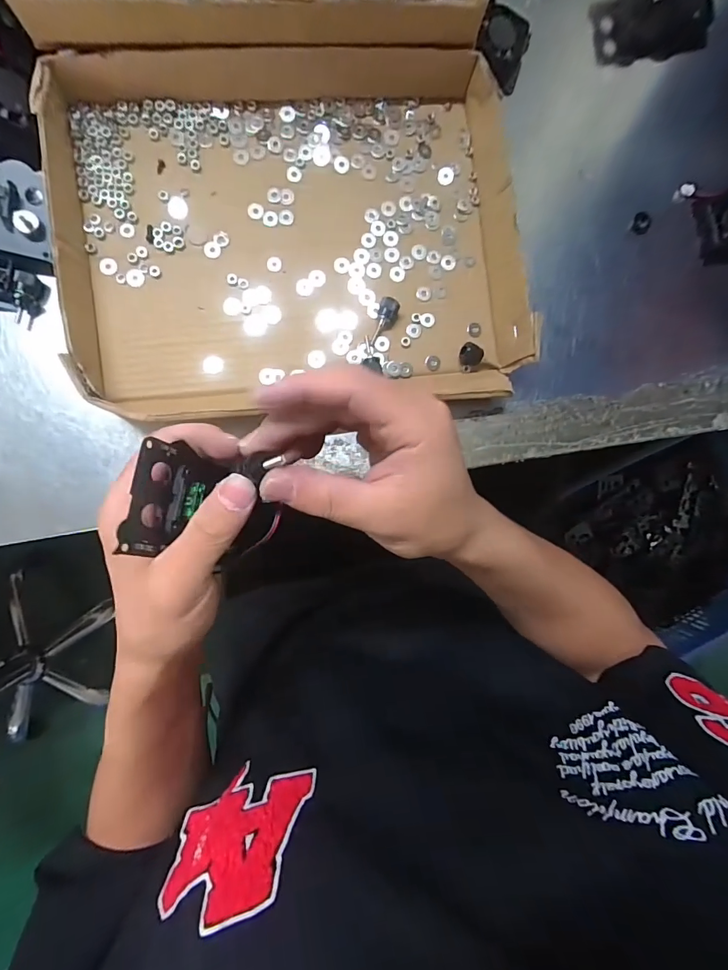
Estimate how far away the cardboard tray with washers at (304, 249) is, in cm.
30.6
